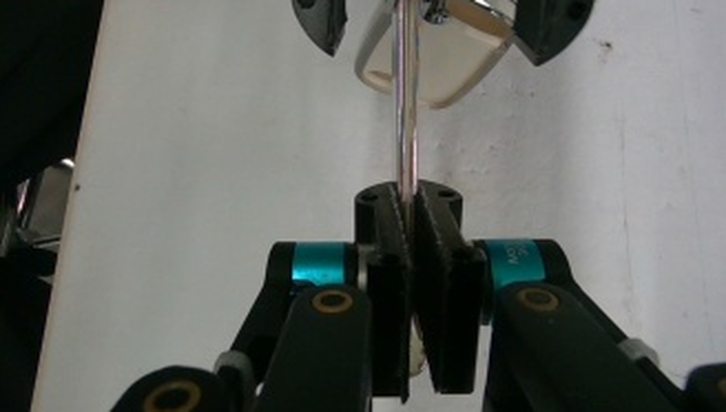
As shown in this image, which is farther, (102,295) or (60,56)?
(60,56)

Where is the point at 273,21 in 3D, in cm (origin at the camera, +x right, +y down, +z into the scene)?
(-4.6, -9.4, 24.3)

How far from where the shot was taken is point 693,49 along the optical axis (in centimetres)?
25.9

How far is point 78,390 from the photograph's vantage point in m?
0.199

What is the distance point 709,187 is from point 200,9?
271 mm

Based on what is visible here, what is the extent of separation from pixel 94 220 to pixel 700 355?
0.285m

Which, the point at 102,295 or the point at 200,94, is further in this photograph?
the point at 200,94

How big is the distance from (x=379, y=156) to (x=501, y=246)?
0.161 meters

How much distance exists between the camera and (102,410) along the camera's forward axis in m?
0.199

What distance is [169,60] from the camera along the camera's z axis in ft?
0.767

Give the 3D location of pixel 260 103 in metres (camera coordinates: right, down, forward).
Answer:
(-0.050, -0.050, 0.233)

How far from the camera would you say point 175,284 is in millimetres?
212

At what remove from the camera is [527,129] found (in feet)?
0.791

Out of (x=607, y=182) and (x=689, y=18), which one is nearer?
(x=607, y=182)

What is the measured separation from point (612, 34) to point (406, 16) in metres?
0.208

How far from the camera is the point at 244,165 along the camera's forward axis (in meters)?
0.226

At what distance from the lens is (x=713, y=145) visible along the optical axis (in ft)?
0.812

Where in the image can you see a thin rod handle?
(406,85)
